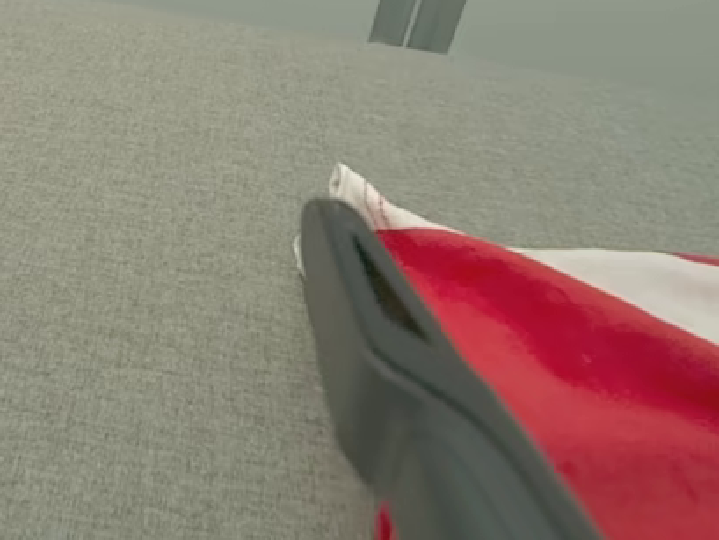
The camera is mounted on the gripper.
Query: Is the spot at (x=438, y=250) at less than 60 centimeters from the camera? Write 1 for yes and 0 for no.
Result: 1
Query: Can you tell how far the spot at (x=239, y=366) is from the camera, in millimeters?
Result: Its depth is about 264 millimeters.
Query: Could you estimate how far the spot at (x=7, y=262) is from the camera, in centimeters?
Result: I'd say 26.8 centimeters.
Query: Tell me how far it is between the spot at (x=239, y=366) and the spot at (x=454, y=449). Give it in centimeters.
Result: Estimated: 18.9 centimeters.
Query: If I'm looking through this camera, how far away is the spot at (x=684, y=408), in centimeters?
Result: Depth: 26.6 centimeters.
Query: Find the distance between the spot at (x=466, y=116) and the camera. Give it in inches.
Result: I'd estimate 16.9 inches.
